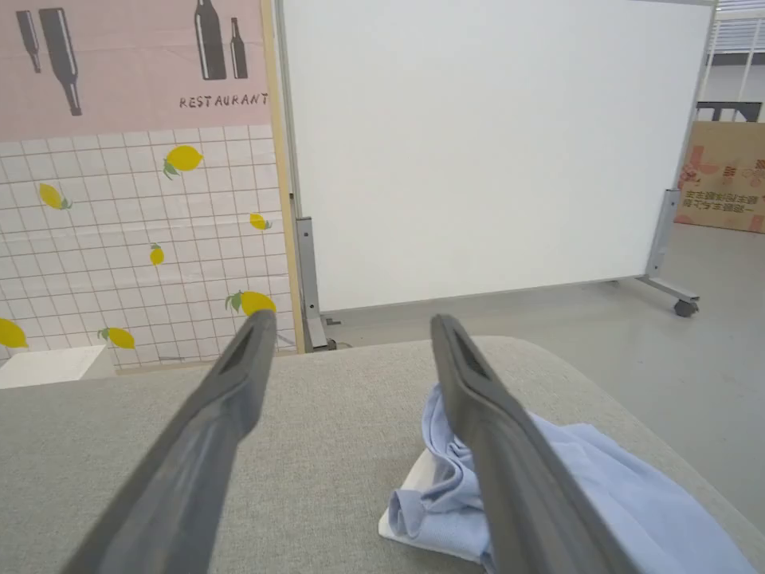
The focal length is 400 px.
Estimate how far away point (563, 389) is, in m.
0.41
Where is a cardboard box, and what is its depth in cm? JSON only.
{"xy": [745, 174], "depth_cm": 174.4}
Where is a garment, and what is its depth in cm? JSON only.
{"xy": [595, 477], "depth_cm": 24.4}
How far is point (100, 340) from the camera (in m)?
0.92
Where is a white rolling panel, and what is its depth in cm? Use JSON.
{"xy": [490, 151], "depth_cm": 100.4}
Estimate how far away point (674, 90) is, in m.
1.01
